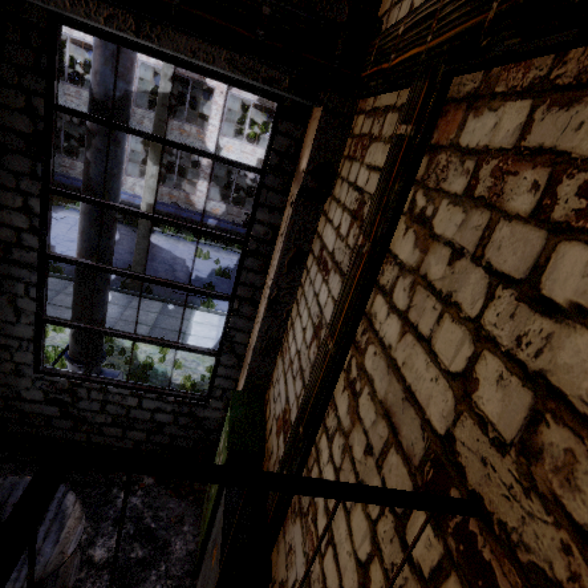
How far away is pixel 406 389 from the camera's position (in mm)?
2267

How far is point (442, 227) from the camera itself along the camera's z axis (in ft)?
7.74

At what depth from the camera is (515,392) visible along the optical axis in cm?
147

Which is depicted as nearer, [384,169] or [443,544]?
[443,544]

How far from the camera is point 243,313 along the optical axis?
23.4ft

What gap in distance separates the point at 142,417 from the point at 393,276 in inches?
250

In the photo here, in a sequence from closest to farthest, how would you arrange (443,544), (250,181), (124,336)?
(443,544), (124,336), (250,181)

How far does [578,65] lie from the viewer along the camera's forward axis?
164cm

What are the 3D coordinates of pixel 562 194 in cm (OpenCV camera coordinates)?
(97, -36, 153)

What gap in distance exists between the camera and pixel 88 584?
220 inches

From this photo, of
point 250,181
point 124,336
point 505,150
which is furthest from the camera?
point 250,181

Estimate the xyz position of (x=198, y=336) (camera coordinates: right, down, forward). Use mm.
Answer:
(-3055, 1418, 13828)

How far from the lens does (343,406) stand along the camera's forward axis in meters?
3.18

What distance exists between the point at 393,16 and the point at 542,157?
3707 mm

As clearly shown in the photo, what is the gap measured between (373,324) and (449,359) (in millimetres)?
1066

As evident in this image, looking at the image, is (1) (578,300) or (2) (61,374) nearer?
(1) (578,300)

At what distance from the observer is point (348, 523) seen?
8.35 ft

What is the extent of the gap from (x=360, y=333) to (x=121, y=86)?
5.82 metres

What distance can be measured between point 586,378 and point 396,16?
14.7 ft

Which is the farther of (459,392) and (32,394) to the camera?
(32,394)

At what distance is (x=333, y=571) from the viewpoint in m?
2.57

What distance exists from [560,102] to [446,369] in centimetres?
117

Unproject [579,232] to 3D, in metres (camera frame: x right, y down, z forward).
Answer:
(0.96, -0.20, 1.40)
